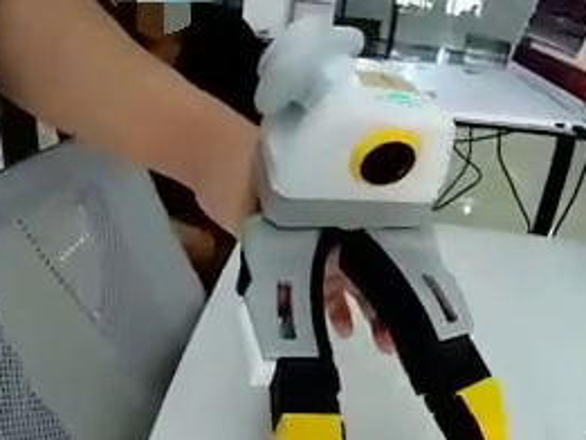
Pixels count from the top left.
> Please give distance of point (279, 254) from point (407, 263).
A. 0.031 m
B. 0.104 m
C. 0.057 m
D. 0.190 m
C
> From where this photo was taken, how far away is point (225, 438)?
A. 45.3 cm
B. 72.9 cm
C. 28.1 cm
C
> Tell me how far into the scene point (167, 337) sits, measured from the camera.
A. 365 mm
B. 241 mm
A
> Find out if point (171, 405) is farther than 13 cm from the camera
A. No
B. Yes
B
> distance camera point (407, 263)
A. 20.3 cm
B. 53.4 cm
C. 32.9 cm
A
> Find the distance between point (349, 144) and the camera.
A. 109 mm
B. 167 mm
B
